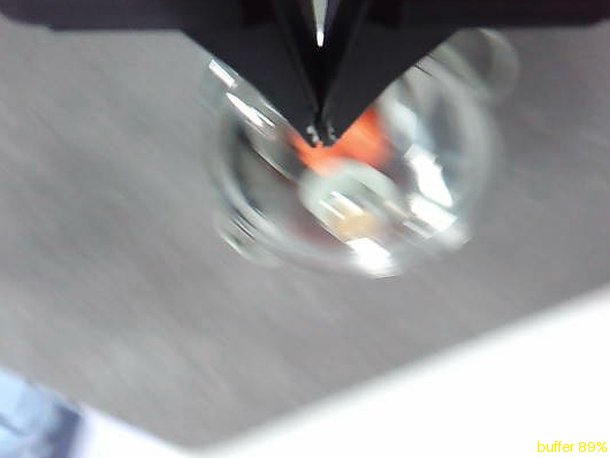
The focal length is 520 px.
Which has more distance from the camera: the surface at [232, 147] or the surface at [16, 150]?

the surface at [16, 150]

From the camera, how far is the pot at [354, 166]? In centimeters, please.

40.8 centimetres

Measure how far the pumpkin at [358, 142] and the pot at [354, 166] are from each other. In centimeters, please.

4.4 centimetres

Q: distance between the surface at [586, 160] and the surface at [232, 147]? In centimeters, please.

41.9 centimetres

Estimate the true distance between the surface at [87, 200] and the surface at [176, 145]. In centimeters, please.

15.0 centimetres

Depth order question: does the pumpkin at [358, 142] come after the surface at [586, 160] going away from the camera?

no

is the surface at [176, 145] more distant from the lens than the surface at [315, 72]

yes

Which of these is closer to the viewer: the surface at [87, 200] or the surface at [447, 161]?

the surface at [447, 161]

